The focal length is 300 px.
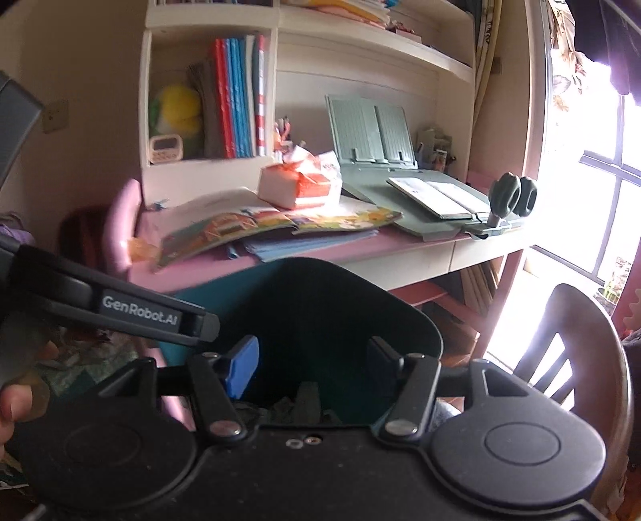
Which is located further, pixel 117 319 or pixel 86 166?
pixel 86 166

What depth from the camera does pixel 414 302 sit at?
118.8 centimetres

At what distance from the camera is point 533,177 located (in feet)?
2.935

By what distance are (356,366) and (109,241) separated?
0.360 metres

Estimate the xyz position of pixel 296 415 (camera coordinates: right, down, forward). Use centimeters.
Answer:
(-3.0, 21.5, 41.0)

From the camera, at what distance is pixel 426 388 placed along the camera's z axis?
0.237 ft

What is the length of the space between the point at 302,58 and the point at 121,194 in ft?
2.167

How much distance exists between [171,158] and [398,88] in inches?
32.77

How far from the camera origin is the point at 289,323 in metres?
0.397

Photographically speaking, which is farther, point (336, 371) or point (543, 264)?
point (543, 264)

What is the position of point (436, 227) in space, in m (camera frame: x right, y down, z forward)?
(0.213, -0.079, 0.496)

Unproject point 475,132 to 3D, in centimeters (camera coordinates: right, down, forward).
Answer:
(63.4, -55.7, 97.7)

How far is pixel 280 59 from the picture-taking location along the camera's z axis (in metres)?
0.701

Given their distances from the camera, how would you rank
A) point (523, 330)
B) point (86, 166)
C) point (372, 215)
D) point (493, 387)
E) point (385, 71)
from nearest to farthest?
point (493, 387) → point (372, 215) → point (86, 166) → point (385, 71) → point (523, 330)

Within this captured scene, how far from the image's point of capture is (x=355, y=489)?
0.135 ft

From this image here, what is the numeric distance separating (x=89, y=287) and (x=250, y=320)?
29.1cm

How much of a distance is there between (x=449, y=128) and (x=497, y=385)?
1.221m

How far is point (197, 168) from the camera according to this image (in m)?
0.581

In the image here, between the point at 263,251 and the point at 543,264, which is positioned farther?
the point at 543,264

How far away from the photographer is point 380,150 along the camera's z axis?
2.739ft

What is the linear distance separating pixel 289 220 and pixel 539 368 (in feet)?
1.501

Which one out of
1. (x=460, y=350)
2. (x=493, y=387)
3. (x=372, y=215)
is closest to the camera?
(x=493, y=387)

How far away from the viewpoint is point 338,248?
419 millimetres
